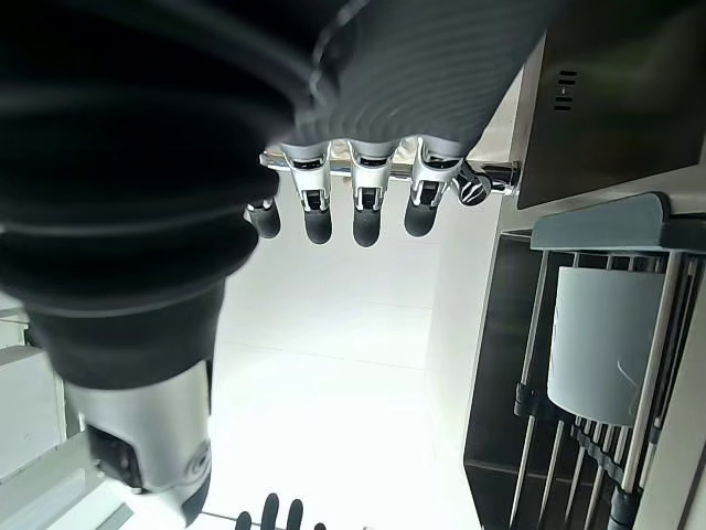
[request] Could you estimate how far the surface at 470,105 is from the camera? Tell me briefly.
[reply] Approximately 8.7 cm.
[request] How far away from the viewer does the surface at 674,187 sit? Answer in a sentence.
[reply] Its depth is about 15.9 cm.
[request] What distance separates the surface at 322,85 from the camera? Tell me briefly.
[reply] Maybe 7.0 cm.
